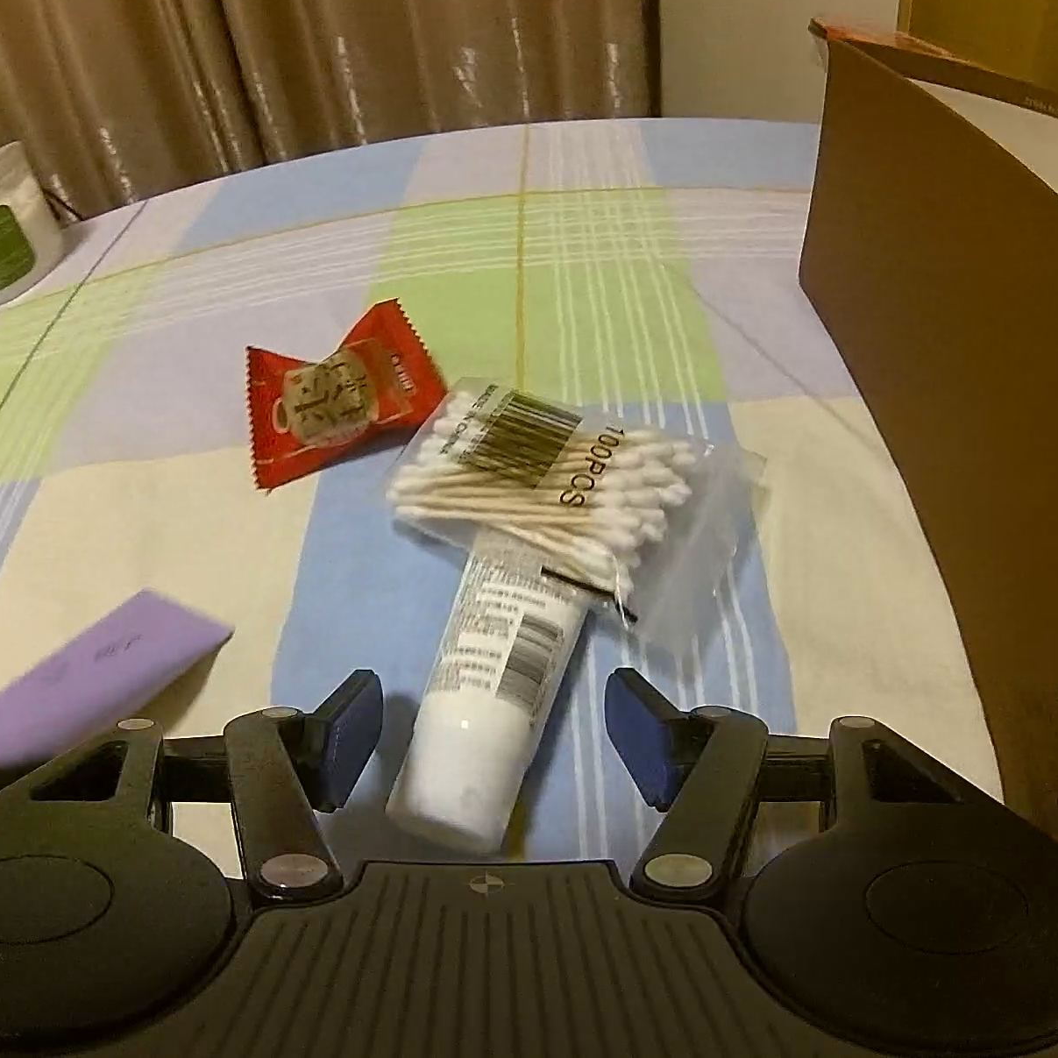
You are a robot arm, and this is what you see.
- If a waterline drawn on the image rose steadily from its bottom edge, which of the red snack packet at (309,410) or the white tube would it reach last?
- the red snack packet
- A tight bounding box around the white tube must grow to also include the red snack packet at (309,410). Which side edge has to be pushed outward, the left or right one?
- left
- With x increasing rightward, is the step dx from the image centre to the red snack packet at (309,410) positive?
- no
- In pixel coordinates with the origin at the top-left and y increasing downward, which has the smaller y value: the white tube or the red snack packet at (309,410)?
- the red snack packet
